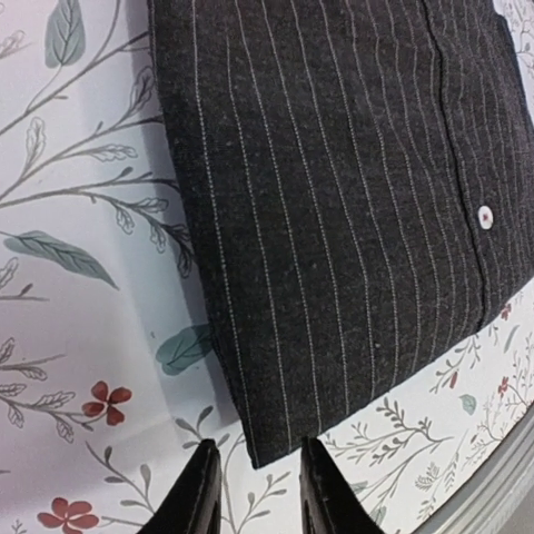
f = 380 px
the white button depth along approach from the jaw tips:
9.4 centimetres
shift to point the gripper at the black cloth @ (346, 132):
2.8 centimetres to the right, then 7.5 centimetres up
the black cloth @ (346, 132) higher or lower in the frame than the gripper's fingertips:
higher
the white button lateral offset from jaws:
10.8 centimetres to the right
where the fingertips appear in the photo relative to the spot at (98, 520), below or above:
above
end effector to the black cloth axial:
6.4 centimetres
